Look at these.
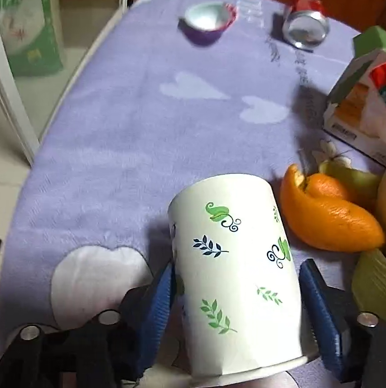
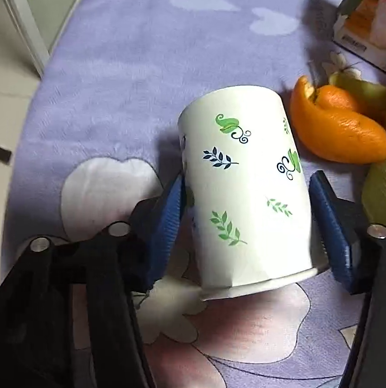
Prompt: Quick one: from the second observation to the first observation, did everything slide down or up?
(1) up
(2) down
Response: (2) down

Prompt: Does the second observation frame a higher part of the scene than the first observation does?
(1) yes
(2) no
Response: (2) no

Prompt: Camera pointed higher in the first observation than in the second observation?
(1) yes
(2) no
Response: (1) yes

